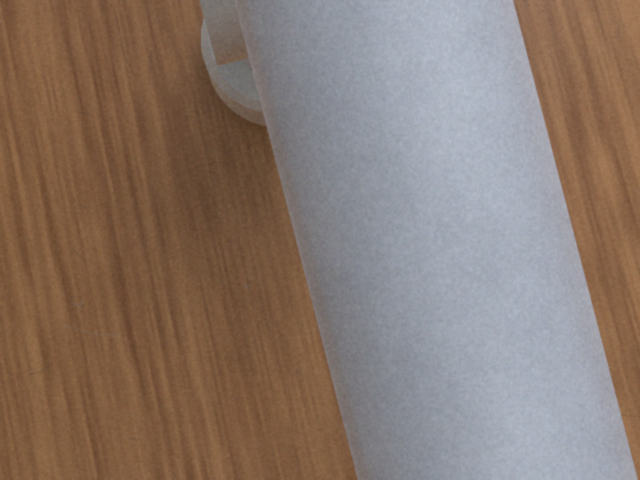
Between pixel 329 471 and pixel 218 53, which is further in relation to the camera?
pixel 329 471

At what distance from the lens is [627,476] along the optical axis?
178 mm

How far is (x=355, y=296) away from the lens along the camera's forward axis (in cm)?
17.4

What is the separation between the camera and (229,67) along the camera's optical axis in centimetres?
54.9

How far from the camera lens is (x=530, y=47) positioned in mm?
586

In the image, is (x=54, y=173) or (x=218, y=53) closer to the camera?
(x=218, y=53)

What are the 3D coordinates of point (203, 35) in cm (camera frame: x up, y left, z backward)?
(10.1, 5.8, -55.4)

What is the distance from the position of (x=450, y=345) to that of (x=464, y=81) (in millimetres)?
40

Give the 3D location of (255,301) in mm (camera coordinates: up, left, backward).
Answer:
(-31, 33, -566)

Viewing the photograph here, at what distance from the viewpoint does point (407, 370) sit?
0.560 feet

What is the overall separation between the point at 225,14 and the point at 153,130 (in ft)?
0.452

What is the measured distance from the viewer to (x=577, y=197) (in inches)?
22.59

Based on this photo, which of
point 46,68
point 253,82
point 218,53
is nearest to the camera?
point 218,53

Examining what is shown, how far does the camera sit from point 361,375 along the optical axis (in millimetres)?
177

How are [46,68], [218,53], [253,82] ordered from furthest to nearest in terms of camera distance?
1. [46,68]
2. [253,82]
3. [218,53]

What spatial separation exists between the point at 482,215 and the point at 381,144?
1.9cm

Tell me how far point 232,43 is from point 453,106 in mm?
309

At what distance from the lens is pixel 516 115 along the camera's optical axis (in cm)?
17.4

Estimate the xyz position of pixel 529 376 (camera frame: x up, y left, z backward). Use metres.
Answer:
(-0.021, -0.032, -0.168)

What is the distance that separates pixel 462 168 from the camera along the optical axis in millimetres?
168

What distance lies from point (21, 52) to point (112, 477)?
0.225 m

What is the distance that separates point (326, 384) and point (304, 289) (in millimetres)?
49
